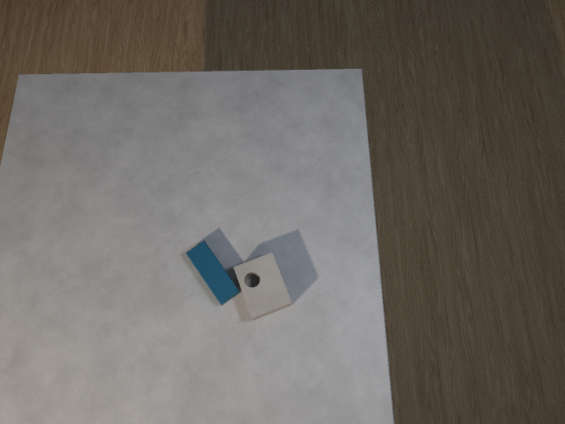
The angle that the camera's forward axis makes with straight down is 19 degrees.
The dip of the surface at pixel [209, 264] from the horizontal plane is 0 degrees.
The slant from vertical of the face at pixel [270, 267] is 90 degrees.
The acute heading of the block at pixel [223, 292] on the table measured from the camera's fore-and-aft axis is 36 degrees.
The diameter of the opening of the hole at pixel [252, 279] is 1 inch.
